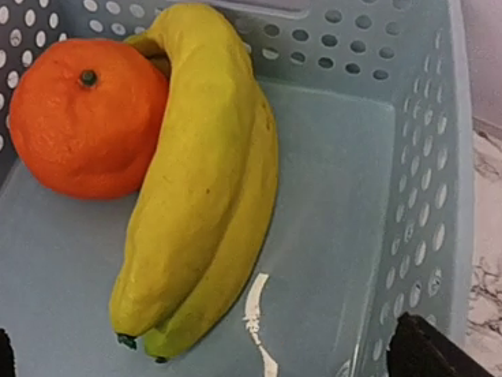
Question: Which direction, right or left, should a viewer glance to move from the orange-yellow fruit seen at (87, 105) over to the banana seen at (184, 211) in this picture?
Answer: right

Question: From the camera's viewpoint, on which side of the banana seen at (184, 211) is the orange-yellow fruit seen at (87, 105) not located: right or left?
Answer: right

